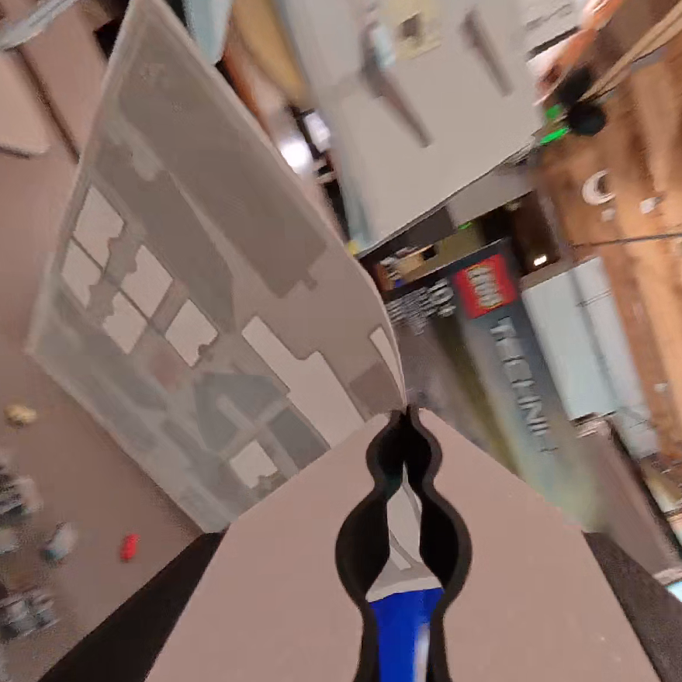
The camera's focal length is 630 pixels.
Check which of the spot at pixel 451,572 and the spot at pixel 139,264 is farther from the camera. spot at pixel 139,264
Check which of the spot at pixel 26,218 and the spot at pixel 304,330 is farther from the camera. spot at pixel 26,218
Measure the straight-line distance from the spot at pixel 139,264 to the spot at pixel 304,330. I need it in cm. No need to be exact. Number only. 5
